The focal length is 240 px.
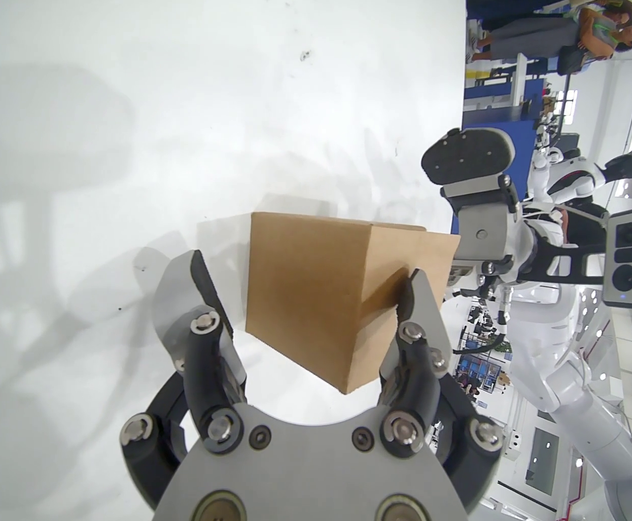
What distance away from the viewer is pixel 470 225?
0.702ft

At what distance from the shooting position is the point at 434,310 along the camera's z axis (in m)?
0.10

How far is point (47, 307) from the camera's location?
84 mm

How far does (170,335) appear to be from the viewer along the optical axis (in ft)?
0.25

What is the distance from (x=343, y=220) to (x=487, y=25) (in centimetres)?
405.1

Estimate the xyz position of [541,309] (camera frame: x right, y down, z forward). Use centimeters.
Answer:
(29.6, 6.3, 30.7)

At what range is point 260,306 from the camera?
0.496 ft

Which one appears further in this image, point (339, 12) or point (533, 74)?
point (533, 74)

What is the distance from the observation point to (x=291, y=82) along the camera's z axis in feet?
0.50

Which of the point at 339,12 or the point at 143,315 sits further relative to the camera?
the point at 339,12

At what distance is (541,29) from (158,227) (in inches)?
150.80

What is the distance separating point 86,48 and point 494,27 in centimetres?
403.6

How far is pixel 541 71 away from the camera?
2403mm

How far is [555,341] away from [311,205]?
0.38m

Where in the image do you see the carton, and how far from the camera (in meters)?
(303, 299), 0.128 meters

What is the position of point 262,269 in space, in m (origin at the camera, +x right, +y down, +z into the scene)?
(-0.033, 0.006, 0.147)

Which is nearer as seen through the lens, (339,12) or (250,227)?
(250,227)

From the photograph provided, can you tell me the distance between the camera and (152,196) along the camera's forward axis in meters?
0.11
